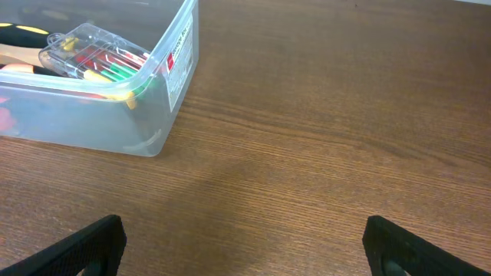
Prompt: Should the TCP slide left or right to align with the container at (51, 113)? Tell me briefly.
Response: Left!

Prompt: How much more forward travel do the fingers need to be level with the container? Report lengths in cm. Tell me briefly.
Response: Around 11.2 centimeters to go.

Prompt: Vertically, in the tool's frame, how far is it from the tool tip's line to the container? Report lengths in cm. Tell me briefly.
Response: 0.7 centimeters up in the tool frame.

